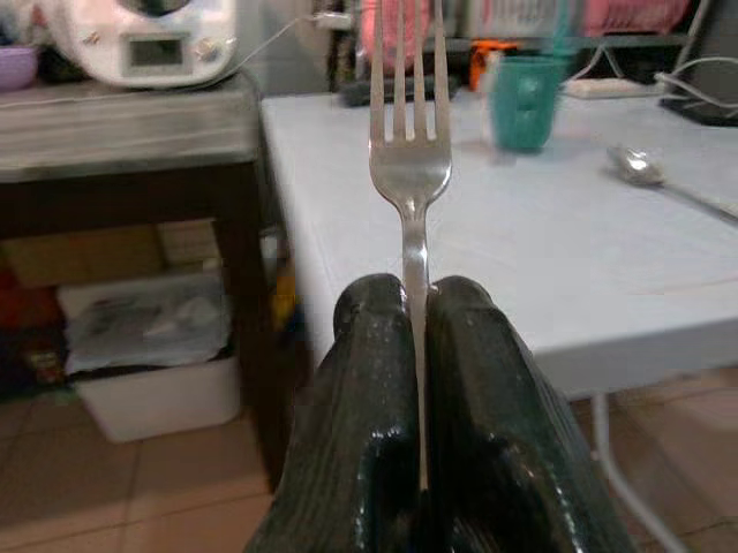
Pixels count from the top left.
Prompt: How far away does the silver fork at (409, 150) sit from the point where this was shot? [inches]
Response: Around 5.0 in.

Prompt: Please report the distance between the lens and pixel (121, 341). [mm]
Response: That's 915 mm.

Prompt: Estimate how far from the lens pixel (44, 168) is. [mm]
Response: 500 mm, roughly.

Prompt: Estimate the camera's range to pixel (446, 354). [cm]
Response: About 7.1 cm from the camera.

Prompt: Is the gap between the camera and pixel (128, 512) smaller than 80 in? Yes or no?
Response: yes

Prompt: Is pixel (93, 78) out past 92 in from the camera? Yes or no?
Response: no

